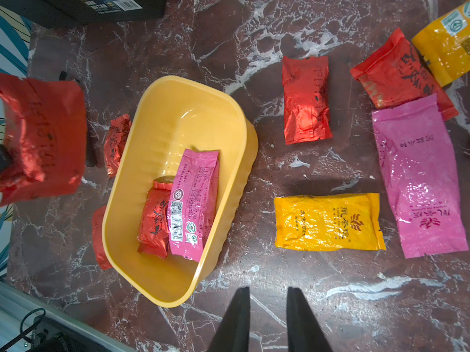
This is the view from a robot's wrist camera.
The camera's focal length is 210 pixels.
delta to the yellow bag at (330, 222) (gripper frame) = 6cm right, 5cm down, 12cm forward
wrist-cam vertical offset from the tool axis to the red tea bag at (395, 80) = 7cm up
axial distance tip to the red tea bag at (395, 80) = 16cm
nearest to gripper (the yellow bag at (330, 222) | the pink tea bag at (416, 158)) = the yellow bag
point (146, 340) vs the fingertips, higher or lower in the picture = lower
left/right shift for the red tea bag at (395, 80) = 12cm right
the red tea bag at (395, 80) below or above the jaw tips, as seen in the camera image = above
